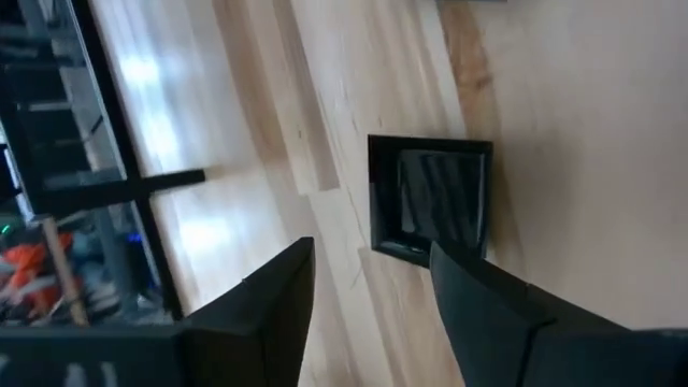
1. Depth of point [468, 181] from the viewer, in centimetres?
14.9
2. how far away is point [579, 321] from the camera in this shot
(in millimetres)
61
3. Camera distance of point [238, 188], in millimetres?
312
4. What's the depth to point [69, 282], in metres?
2.472
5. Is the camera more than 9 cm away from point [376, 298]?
Yes.
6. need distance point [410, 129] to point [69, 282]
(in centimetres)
313.1
